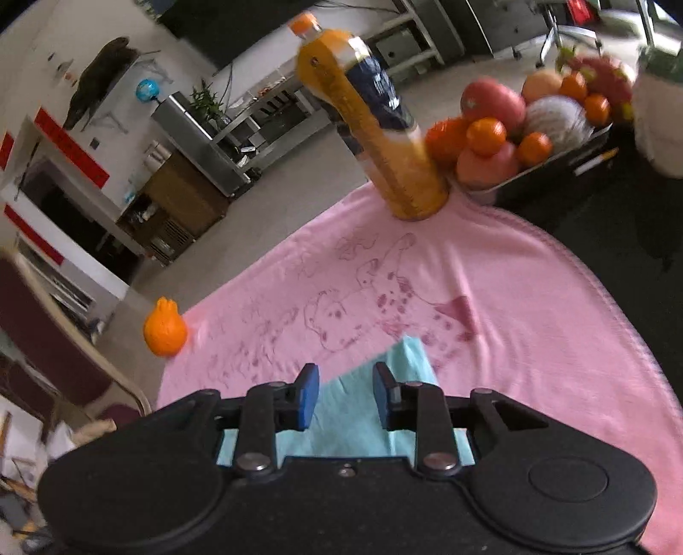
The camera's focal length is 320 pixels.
Is the orange juice bottle located at (376,137) less than 0.5 meters from the camera?
a) Yes b) No
Answer: a
Work out how far the point at (360,191) is from the camera's viewpoint.
a) 0.52 meters b) 0.90 meters c) 0.30 meters d) 1.57 meters
Answer: a
What depth does the camera see the point at (150,295) at?
a) 4.66 meters b) 9.12 meters c) 2.38 meters d) 1.22 meters
Answer: c
depth from camera for the point at (294,164)
a) 6.13 meters b) 1.15 meters c) 2.01 meters d) 3.51 meters
Answer: c
